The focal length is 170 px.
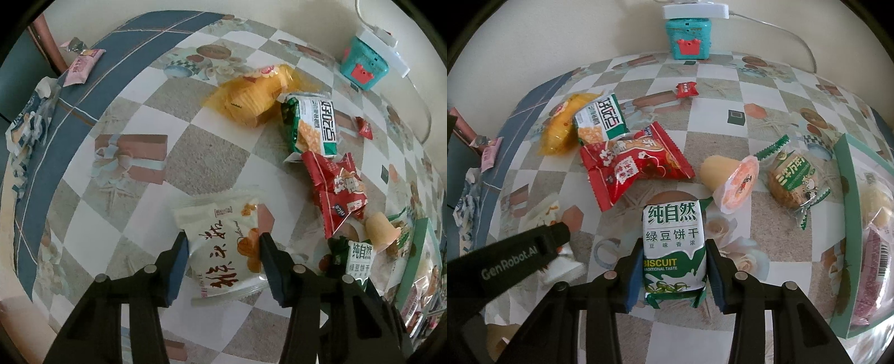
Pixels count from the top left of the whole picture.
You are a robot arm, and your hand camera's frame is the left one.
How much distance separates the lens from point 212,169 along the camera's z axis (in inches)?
5.85

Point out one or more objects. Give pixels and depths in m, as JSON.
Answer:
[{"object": "white pastry packet", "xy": [224, 246], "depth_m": 0.112}, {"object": "desk", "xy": [140, 92], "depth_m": 0.165}]

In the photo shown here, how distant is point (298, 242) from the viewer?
5.48 inches

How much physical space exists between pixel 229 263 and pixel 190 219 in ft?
0.134

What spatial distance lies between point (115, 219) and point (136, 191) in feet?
0.110

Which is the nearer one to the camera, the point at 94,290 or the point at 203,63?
the point at 94,290

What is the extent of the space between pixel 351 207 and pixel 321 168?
4.2 cm

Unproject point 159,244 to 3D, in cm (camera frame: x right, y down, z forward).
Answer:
(-5.3, 4.3, 13.2)

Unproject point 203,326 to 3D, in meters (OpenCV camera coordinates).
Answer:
(-0.017, 0.118, 0.118)

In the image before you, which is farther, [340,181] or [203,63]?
[203,63]

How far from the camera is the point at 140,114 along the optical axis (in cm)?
15.8

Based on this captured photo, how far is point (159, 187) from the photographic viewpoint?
5.61 inches

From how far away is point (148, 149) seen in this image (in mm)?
149

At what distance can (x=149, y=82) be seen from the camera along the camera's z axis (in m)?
0.169

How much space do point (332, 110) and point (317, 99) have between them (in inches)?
0.80

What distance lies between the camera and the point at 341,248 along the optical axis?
125 millimetres

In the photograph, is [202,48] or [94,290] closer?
[94,290]

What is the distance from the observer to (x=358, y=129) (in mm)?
174
